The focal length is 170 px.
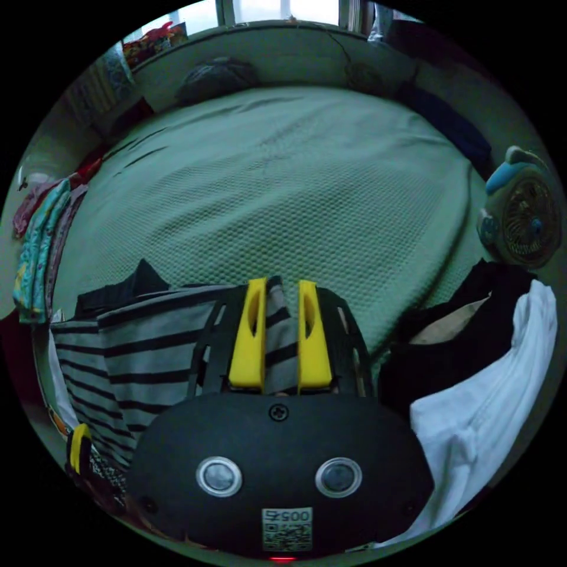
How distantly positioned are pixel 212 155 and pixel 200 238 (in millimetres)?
187

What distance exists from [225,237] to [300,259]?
0.09 metres

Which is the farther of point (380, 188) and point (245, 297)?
point (380, 188)

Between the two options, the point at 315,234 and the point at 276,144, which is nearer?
the point at 315,234

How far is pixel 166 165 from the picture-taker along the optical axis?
0.22 meters

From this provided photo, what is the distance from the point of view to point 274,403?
4.7 centimetres

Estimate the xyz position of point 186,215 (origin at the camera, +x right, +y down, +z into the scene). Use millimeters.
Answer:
(-127, -94, 180)

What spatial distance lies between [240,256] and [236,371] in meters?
0.12

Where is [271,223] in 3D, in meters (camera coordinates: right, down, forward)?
(-0.014, -0.070, 0.171)

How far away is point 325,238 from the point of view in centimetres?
16.7

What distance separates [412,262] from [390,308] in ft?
0.22

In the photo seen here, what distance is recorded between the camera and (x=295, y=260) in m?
0.16

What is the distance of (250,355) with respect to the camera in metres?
0.07

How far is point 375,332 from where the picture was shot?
12.8 cm

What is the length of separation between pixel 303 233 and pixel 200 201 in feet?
0.48

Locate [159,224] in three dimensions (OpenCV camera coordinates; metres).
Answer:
(-0.173, -0.087, 0.179)

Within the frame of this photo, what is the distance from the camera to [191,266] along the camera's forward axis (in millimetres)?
162

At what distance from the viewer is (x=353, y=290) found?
15.2 cm

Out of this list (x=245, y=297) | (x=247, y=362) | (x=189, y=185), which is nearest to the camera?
(x=247, y=362)

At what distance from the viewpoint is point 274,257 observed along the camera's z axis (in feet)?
0.54

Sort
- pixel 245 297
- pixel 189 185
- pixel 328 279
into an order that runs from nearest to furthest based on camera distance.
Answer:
1. pixel 245 297
2. pixel 328 279
3. pixel 189 185
